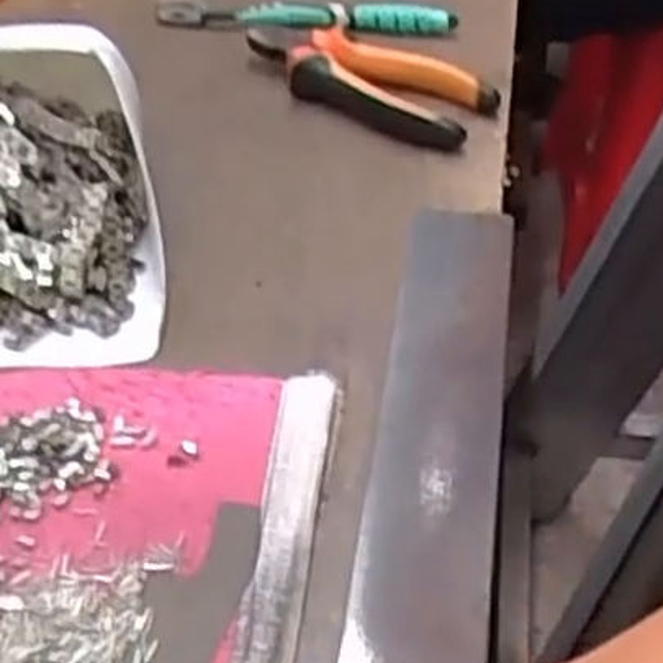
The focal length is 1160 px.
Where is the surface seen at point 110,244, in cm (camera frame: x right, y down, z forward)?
(-10.3, -4.0, 53.6)

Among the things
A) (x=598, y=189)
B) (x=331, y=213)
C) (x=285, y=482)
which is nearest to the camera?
(x=285, y=482)

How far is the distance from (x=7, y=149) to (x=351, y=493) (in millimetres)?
231

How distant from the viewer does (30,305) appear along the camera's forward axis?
520 millimetres

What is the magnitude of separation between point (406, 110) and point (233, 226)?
0.384ft

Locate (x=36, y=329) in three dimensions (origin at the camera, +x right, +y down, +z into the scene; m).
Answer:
(-0.133, -0.001, 0.516)

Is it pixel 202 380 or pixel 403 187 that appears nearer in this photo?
pixel 202 380

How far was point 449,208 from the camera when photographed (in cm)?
57.1

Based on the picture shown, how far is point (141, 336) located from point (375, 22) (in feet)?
0.939

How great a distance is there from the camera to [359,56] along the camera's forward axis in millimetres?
647

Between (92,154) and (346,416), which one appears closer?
(346,416)

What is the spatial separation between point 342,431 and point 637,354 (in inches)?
23.60

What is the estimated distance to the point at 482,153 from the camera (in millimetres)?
608

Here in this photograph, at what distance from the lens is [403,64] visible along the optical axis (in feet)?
2.105

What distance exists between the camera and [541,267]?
1602mm

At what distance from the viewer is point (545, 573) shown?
122.7 cm

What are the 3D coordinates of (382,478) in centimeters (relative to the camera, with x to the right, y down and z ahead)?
(1.9, 5.7, 45.5)

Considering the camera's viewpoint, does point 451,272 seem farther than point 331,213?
No

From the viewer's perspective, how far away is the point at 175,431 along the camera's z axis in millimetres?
470

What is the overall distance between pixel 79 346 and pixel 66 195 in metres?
0.073

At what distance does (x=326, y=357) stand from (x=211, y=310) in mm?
60

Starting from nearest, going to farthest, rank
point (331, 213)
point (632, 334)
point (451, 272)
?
point (451, 272), point (331, 213), point (632, 334)

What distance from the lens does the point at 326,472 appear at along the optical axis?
1.542 feet
